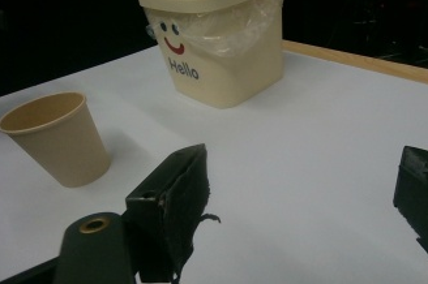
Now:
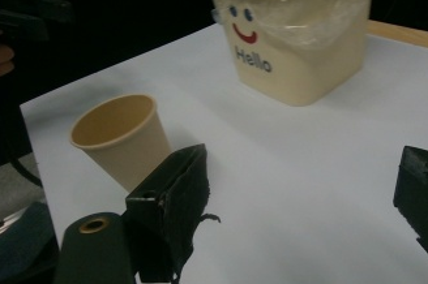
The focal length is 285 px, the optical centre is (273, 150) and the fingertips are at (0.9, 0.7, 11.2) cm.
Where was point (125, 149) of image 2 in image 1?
[53, 135]
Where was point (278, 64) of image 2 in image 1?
[203, 71]
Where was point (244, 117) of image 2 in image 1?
[177, 119]
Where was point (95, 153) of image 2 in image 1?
[22, 138]
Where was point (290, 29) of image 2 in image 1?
[207, 39]
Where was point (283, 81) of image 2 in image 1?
[209, 86]
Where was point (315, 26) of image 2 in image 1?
[228, 37]
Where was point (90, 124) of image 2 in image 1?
[19, 115]
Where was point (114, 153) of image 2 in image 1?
[41, 137]
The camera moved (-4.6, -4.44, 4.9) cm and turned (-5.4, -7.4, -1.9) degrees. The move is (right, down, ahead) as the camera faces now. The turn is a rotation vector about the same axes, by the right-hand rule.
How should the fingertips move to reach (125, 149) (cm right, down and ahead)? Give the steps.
In image 1: (53, 135)
Lens distortion: small
With the camera's turn undone = (53, 135) rotated by (5.4, 7.4, 1.9) degrees = (106, 104)
Disparity in y = 104 - 149 = -45 px
Pixels from centre = 104 - 150 = -46 px
Depth = (focal length * move down - pixels from centre * move ahead) / disparity = (285 * (-4.44) - (-46) * 4.9) / (-45) = (-1265.4 - (-225.4)) / (-45) = -1040 / (-45) = 23.1 cm
Right of the camera = (x - centre x) * depth / focal length = (125 - 273) * 23.1 / 285 = -12.0 cm
Down from the camera = (y - centre y) * depth / focal length = (149 - 150) * 23.1 / 285 = -0.1 cm
Offset = (right, down, depth) - fingertips = (-12.0, -0.1, 23.1) - (0.9, 0.7, 11.2) = (-12.9, -0.8, 11.9) cm
Between the fingers? no
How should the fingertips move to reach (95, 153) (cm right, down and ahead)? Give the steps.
In image 1: (22, 138)
Lens distortion: small
With the camera's turn undone = (22, 138) rotated by (5.4, 7.4, 1.9) degrees = (80, 106)
Disparity in y = 106 - 153 = -47 px
Pixels from centre = 106 - 150 = -44 px
Depth = (focal length * move down - pixels from centre * move ahead) / disparity = (285 * (-4.44) - (-44) * 4.9) / (-47) = (-1265.4 - (-215.6)) / (-47) = -1049.8 / (-47) = 22.3 cm
Right of the camera = (x - centre x) * depth / focal length = (95 - 273) * 22.3 / 285 = -13.9 cm
Down from the camera = (y - centre y) * depth / focal length = (153 - 150) * 22.3 / 285 = 0.2 cm
Offset = (right, down, depth) - fingertips = (-13.9, 0.2, 22.3) - (0.9, 0.7, 11.2) = (-14.8, -0.5, 11.1) cm
Between the fingers? no
